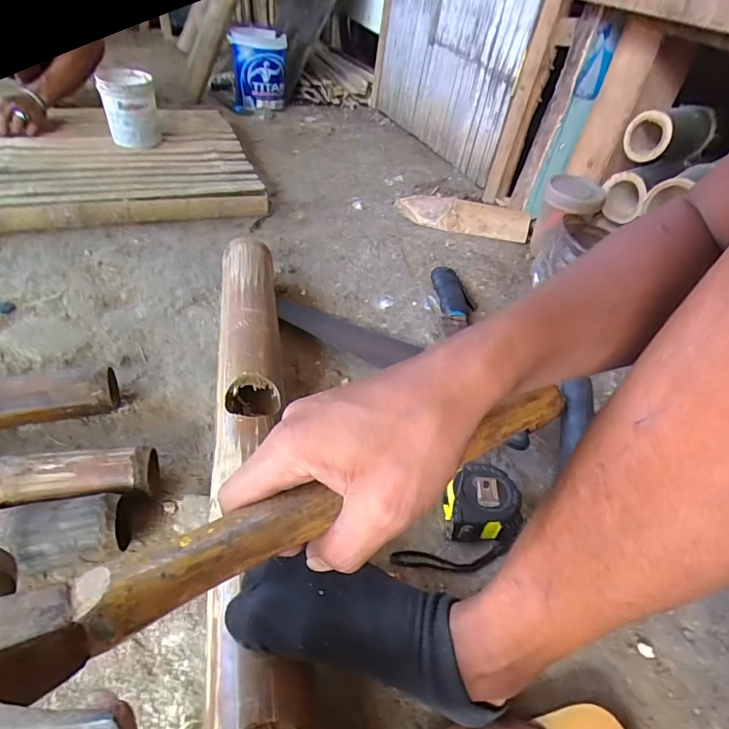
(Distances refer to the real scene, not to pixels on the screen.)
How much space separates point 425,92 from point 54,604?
1506 mm

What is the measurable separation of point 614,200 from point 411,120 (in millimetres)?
809

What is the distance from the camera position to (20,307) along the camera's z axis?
68.2cm

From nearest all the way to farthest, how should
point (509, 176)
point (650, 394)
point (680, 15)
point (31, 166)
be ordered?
1. point (650, 394)
2. point (680, 15)
3. point (31, 166)
4. point (509, 176)

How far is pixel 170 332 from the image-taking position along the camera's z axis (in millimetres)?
670

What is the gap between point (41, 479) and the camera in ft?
1.41

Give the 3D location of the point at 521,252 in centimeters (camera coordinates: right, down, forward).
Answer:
(32.8, -23.4, 94.6)

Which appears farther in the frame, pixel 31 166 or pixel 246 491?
pixel 31 166

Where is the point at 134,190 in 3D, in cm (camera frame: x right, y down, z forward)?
(-44.9, -33.9, 88.5)

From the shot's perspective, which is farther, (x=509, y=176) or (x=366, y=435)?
(x=509, y=176)

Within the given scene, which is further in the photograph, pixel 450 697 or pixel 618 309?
pixel 450 697

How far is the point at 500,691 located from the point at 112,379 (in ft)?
1.66

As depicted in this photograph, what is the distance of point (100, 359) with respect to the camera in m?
0.62

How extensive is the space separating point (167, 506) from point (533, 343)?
414mm

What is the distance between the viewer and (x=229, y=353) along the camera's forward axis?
20.41 inches

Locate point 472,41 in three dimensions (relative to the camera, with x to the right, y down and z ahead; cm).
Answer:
(26.9, -80.8, 113.2)

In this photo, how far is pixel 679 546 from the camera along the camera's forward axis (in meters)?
0.20

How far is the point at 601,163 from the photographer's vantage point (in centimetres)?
90.5

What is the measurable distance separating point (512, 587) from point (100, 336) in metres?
0.62

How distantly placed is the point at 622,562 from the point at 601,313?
0.414ft

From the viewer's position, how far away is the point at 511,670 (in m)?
0.29

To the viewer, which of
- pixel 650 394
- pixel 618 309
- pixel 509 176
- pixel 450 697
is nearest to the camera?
pixel 650 394

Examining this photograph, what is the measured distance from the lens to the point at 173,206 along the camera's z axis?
2.930ft
